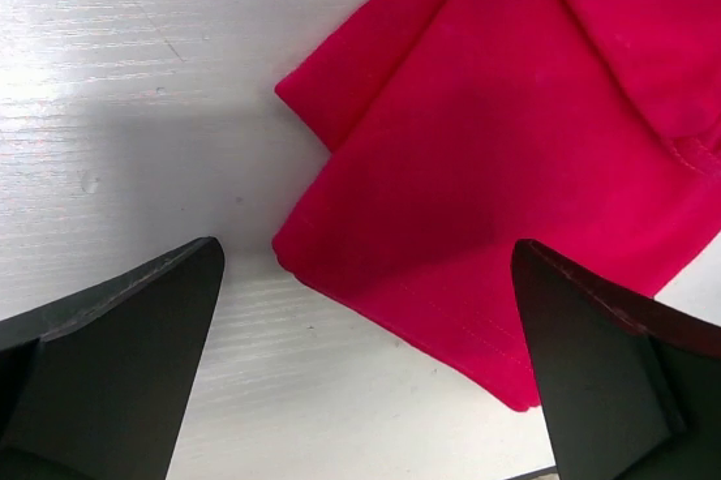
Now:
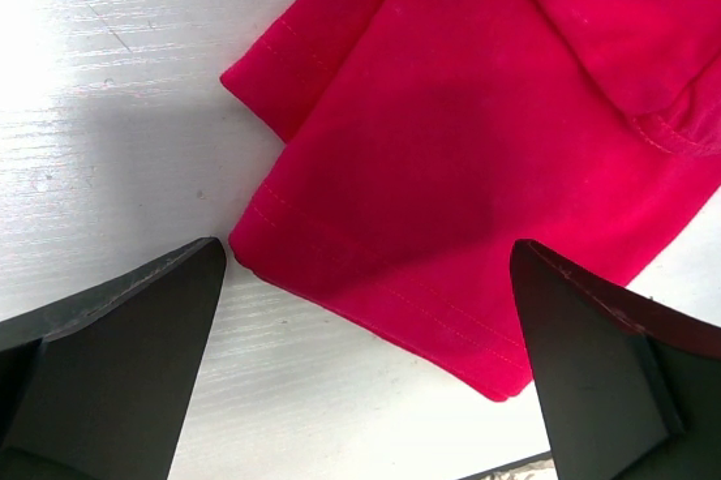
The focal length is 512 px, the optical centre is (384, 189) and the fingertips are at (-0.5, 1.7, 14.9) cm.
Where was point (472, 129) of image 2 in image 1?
[508, 143]
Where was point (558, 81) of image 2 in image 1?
[596, 101]
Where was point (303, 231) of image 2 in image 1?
[341, 237]
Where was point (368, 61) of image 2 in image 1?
[416, 76]
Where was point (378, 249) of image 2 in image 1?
[409, 255]
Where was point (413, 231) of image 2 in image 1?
[444, 238]
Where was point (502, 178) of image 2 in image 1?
[532, 189]
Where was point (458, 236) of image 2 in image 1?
[485, 244]
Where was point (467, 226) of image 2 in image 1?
[495, 234]
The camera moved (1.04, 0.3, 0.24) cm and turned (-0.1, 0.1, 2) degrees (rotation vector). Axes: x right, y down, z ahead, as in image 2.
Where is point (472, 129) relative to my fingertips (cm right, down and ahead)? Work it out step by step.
Match in image 1: (508, 143)
Lens distortion: small
With the camera's turn undone = (508, 143) rotated by (0.1, -0.1, -2) degrees = (505, 138)
Disparity in x = 505 - 472 = 33 px
Pixels from centre = 505 - 384 = 121 px
Depth = (focal length * move right - pixels from centre * move ahead) / disparity = (512 * 1.04 - 121 * 0.24) / 33 = (532.48 - 29.04) / 33 = 503.44 / 33 = 15.3 cm
Right of the camera = (x - centre x) * depth / focal length = (472 - 384) * 15.3 / 512 = 2.6 cm
Down from the camera = (y - centre y) * depth / focal length = (129 - 189) * 15.3 / 512 = -1.8 cm
Offset = (right, down, depth) - fingertips = (2.6, -1.8, 15.3) - (-0.5, 1.7, 14.9) = (3.1, -3.5, 0.4) cm
Between the fingers? no
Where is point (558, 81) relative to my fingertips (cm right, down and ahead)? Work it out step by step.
Match in image 1: (596, 101)
Lens distortion: small
With the camera's turn undone = (596, 101) rotated by (0.1, -0.1, -2) degrees = (592, 93)
Disparity in x = 592 - 558 = 34 px
Pixels from centre = 592 - 384 = 208 px
Depth = (focal length * move right - pixels from centre * move ahead) / disparity = (512 * 1.04 - 208 * 0.24) / 34 = (532.48 - 49.92) / 34 = 482.56 / 34 = 14.2 cm
Right of the camera = (x - centre x) * depth / focal length = (558 - 384) * 14.2 / 512 = 4.8 cm
Down from the camera = (y - centre y) * depth / focal length = (81 - 189) * 14.2 / 512 = -3.0 cm
Offset = (right, down, depth) - fingertips = (4.8, -3.0, 14.2) - (-0.5, 1.7, 14.9) = (5.3, -4.7, -0.7) cm
Between the fingers? no
